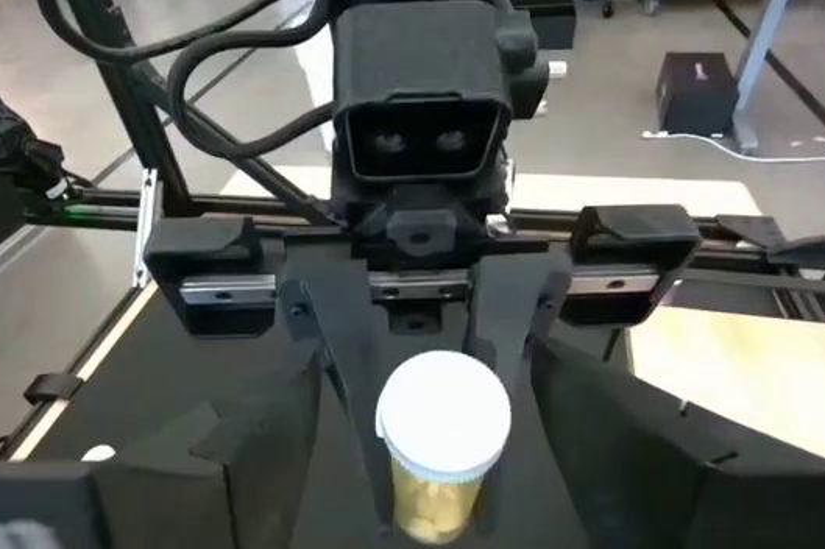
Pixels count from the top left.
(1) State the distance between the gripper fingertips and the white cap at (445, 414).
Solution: The distance from the fingertips to the white cap at (445, 414) is 0.5 inches.
